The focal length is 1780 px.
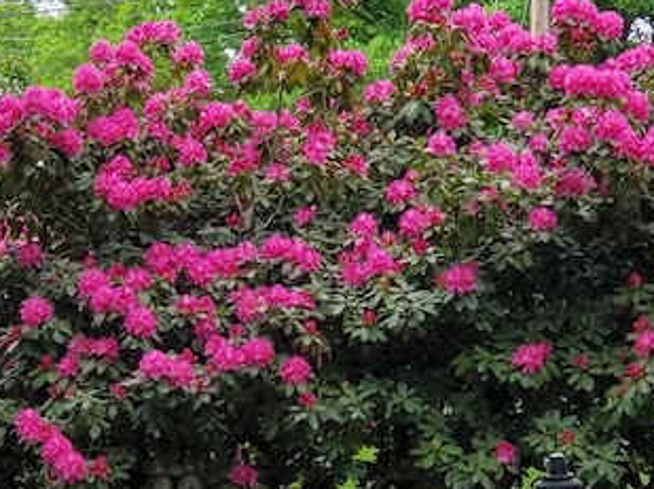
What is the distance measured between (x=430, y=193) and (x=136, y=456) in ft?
7.73

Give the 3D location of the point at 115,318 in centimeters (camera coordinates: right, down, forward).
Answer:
(-117, 41, 986)

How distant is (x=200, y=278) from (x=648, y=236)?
2.48 metres

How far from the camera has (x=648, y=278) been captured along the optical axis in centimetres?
992

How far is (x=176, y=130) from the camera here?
10.6 meters

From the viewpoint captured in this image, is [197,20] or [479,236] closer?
[479,236]

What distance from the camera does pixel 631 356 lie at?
372 inches

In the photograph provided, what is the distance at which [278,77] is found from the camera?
10727mm

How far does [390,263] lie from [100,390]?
174 centimetres

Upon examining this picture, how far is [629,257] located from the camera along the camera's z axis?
32.4 feet

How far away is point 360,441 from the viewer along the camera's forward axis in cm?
969

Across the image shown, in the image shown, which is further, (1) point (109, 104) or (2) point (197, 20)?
(2) point (197, 20)

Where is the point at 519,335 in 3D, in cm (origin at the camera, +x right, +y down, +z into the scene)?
(106, 50, 974)

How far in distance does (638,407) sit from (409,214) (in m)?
1.62

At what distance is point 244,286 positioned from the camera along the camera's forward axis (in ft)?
32.4

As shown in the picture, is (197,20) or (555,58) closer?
(555,58)

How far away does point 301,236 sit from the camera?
10.4 metres

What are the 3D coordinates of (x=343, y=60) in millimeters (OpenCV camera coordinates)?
(102, -1106, 10792)

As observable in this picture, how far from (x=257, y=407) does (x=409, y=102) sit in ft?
7.39

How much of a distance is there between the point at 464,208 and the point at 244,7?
24.5 m

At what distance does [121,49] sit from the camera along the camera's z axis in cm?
1066
